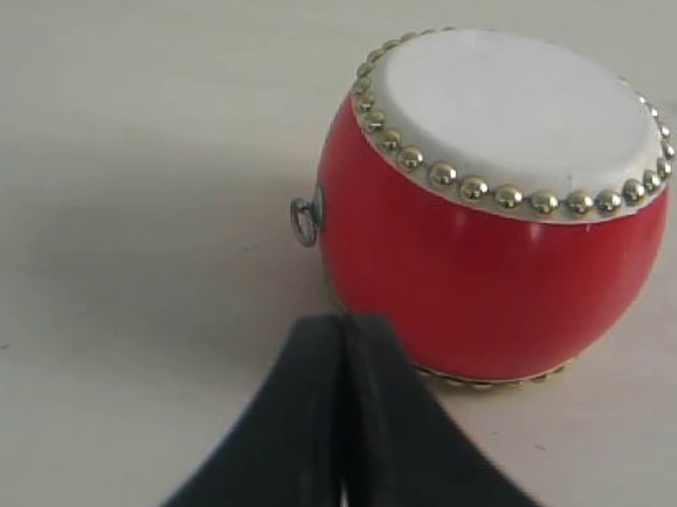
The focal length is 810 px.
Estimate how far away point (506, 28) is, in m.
0.595
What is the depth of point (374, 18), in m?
0.582
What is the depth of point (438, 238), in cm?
27.8
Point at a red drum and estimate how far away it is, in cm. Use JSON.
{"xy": [484, 212], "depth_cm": 26.9}
